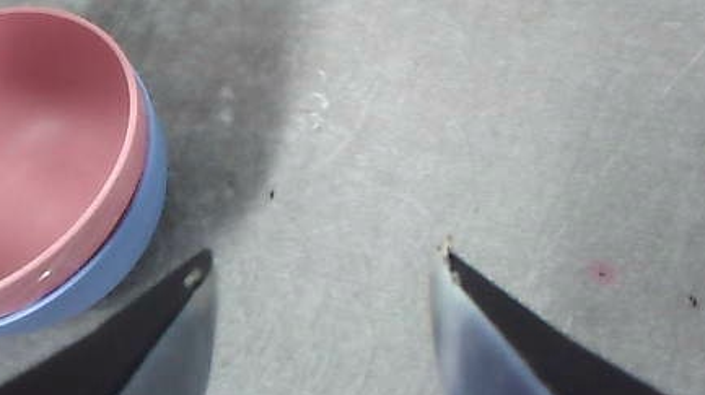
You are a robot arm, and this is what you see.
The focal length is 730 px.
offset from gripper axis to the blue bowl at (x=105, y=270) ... 9 centimetres left, 9 centimetres down
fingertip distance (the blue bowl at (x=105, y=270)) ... 18 centimetres
